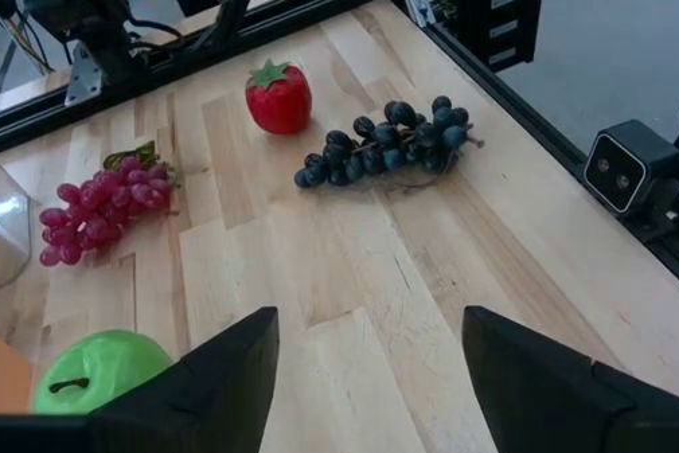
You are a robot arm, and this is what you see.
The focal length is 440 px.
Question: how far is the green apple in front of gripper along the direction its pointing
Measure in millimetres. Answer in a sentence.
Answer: The gripper's remaining advance to be level with the green apple is 111 millimeters.

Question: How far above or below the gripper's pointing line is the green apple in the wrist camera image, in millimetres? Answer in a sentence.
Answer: In the wrist camera image, the vertical offset of the green apple from the gripper's pointing line is 99 millimeters down.

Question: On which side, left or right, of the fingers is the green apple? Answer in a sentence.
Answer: In this image, the green apple sits on the gripper's left.

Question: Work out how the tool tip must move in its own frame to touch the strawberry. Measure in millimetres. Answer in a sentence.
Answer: The end effector reaches the strawberry with its fingertips after moving 62 millimeters to the left, 46 millimeters up and 331 millimeters forward.

